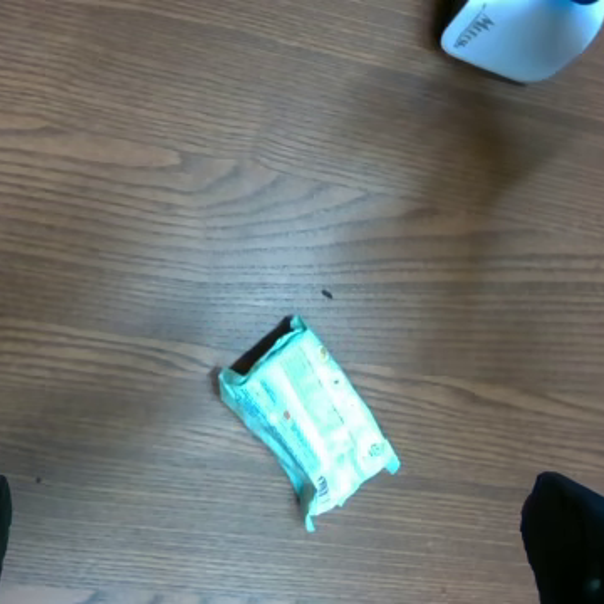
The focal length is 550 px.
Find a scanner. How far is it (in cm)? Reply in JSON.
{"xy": [512, 31], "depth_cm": 35.3}
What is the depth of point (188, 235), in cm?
35.5
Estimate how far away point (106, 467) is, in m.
0.344
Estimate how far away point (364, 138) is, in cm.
38.1
